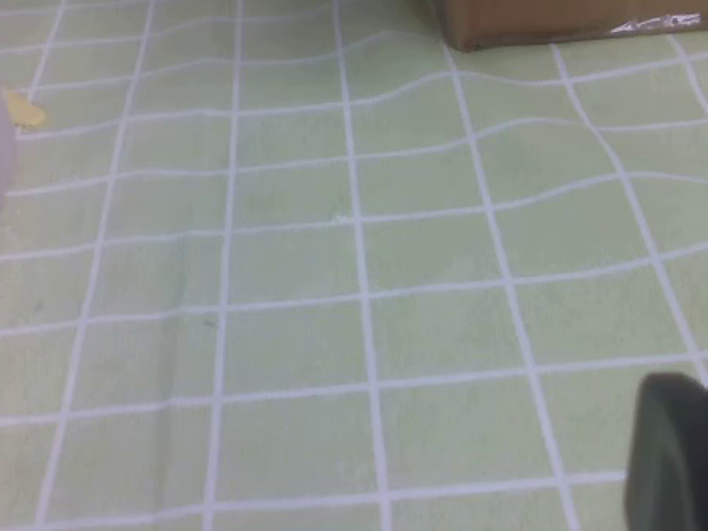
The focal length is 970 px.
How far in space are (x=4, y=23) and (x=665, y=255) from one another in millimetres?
366

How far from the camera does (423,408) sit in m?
0.291

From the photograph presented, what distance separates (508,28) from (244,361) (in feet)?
0.689

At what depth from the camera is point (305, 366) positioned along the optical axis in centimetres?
30.9

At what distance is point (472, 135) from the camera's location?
39.4 cm

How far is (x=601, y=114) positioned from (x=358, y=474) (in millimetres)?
195

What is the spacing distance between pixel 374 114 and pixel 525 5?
84mm

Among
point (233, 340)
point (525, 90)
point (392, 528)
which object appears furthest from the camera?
point (525, 90)

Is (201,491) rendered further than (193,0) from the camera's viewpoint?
No

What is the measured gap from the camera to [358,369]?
30.5 cm

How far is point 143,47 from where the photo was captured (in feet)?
1.569

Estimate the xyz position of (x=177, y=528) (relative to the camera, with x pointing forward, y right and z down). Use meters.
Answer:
(0.268, -0.049, 0.073)

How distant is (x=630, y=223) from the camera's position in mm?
344

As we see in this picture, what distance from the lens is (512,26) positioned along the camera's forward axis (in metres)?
0.433

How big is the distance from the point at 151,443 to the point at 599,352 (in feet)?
0.457

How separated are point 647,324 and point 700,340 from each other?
0.63 inches

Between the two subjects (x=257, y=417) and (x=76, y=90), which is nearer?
(x=257, y=417)

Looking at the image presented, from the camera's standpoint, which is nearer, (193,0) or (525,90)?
(525,90)

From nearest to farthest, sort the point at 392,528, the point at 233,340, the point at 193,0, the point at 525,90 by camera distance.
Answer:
the point at 392,528 < the point at 233,340 < the point at 525,90 < the point at 193,0

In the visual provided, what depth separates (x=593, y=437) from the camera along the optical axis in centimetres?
27.8

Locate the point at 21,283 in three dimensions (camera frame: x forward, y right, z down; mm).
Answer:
(353, -122, 6)

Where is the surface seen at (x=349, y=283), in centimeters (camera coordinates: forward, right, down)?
(33.6, -0.2, 0.6)

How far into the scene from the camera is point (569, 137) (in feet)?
1.263
